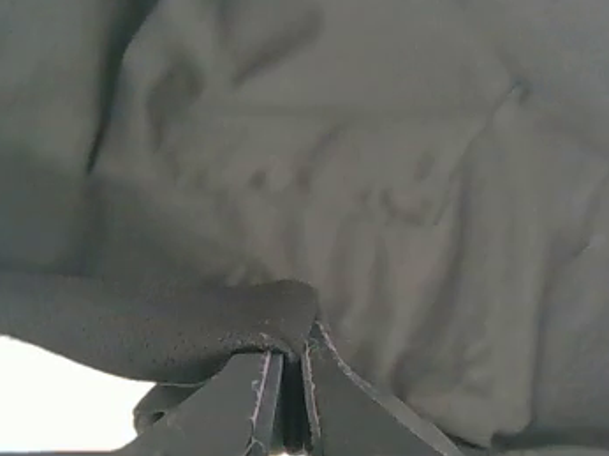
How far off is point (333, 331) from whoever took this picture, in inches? 11.9 inches
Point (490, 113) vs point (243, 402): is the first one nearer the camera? No
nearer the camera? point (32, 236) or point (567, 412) Point (32, 236)
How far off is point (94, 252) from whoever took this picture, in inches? 9.5 inches
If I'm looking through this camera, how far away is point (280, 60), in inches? 9.7 inches
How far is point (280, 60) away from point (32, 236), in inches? 4.1 inches
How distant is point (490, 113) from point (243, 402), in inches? 9.1 inches
